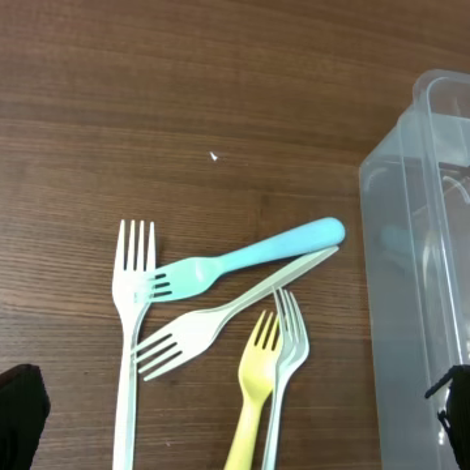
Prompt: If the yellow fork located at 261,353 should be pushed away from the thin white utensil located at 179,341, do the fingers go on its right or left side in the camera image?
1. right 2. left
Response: 2

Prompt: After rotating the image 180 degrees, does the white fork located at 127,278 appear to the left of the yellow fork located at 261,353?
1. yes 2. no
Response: 2

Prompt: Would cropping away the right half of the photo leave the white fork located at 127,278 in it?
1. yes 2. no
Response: 1

